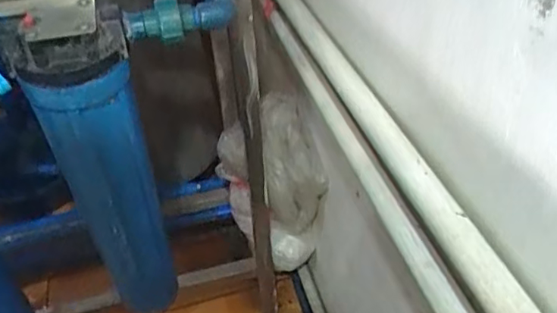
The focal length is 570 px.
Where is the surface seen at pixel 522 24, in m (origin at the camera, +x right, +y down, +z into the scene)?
(0.161, -0.087, 0.366)

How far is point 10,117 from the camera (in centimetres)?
158.1

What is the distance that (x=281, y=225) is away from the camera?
3.841 ft

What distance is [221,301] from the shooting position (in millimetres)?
1391

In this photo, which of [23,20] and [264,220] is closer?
[23,20]

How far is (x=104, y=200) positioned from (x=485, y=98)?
543 mm

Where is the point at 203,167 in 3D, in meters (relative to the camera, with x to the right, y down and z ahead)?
(-0.190, 0.029, 1.451)

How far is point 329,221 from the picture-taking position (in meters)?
1.10

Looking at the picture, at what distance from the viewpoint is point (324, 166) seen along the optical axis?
3.278 feet

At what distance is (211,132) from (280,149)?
0.45 m

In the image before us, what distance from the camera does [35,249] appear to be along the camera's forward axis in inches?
56.13

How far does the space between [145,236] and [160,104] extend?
52.0 centimetres

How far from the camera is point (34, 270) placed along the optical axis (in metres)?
1.49

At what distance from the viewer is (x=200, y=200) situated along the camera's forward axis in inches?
54.51

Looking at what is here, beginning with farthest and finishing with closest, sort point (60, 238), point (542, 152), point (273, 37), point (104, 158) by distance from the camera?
point (60, 238)
point (273, 37)
point (104, 158)
point (542, 152)

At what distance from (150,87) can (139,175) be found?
0.52 meters

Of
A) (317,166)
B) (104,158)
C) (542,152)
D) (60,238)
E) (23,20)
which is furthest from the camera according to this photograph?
(60,238)

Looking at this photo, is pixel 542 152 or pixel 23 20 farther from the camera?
pixel 23 20

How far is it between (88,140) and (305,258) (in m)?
0.68

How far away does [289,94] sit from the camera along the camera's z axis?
1.09m

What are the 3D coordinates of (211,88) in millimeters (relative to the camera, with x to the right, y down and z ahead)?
(-164, -166, 1386)

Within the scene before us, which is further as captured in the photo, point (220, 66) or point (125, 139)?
point (220, 66)

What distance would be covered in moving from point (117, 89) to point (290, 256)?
0.65 meters
